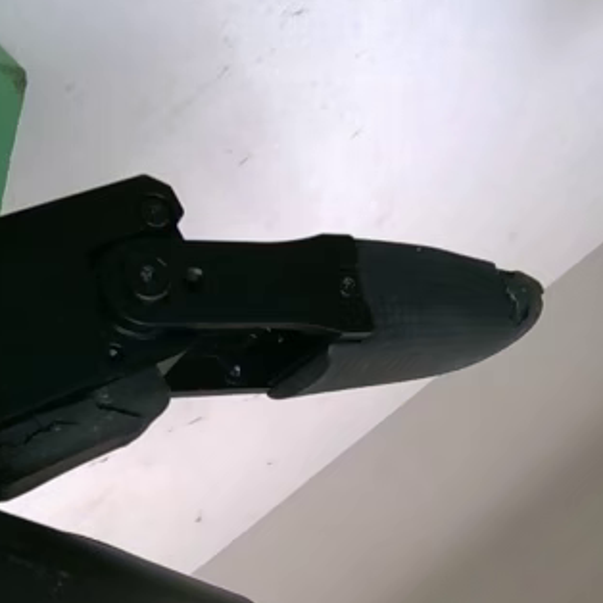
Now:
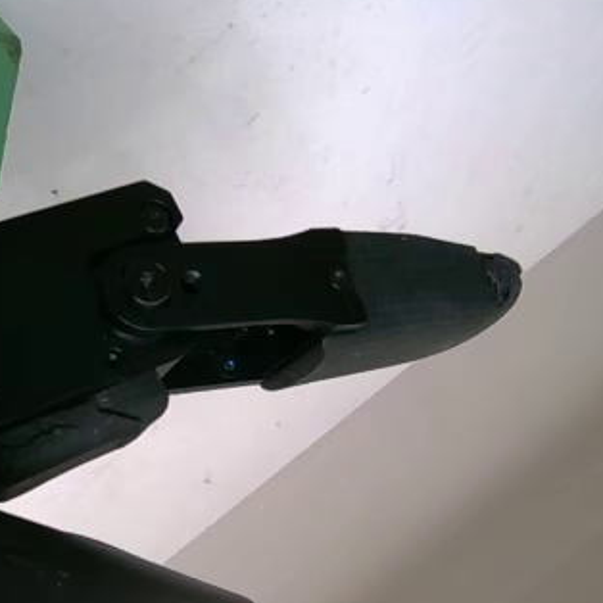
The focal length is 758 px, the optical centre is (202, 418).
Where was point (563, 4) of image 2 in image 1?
[544, 57]
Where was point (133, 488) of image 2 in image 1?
[125, 524]
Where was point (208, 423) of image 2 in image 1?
[200, 458]
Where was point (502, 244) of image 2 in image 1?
hidden
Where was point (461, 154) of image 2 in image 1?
[449, 198]
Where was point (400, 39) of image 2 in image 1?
[389, 85]
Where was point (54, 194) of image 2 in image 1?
hidden
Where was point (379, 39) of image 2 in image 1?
[368, 85]
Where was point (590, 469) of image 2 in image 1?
[581, 512]
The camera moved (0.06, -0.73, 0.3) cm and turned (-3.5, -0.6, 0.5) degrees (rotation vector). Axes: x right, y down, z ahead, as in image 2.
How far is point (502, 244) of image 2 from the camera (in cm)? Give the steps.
In image 1: hidden, so can't triangulate
Depth ≈ 60.6 cm
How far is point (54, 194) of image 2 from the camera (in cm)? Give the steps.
In image 1: hidden, so can't triangulate
Depth ≈ 29.5 cm
